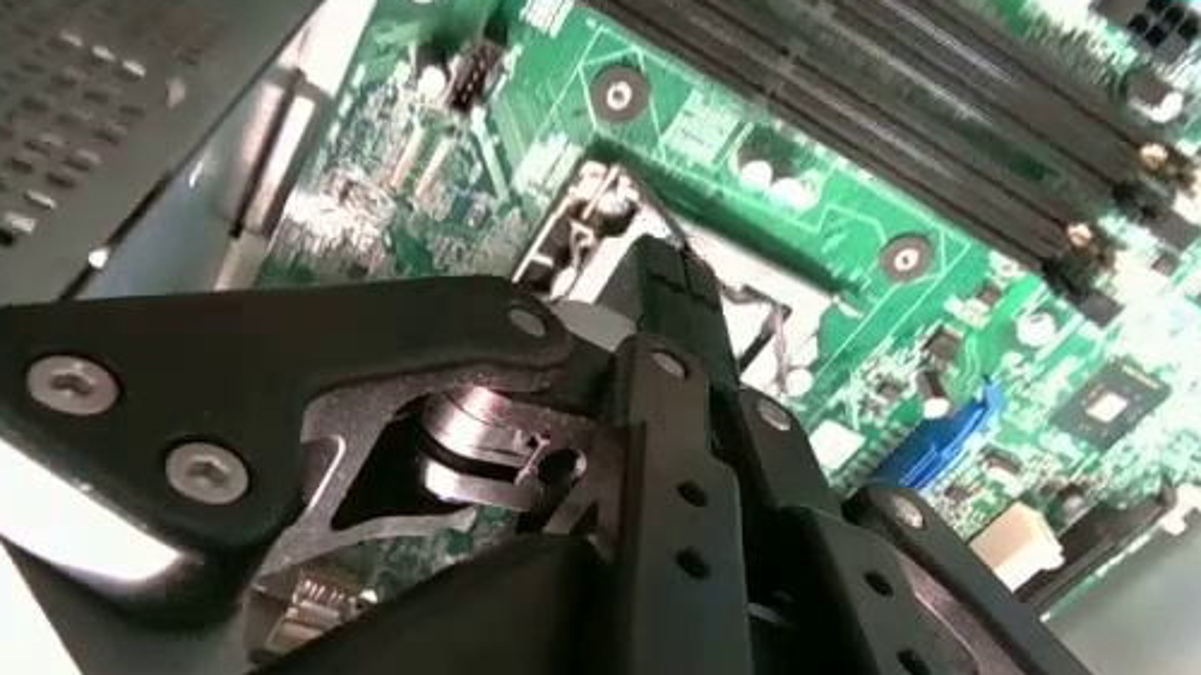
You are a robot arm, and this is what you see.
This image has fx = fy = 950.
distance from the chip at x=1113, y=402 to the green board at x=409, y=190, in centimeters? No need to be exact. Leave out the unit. 18
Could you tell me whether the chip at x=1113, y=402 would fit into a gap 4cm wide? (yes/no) Yes.
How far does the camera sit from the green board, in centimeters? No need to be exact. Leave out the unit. 20
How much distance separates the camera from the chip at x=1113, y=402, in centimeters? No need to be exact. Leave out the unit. 24
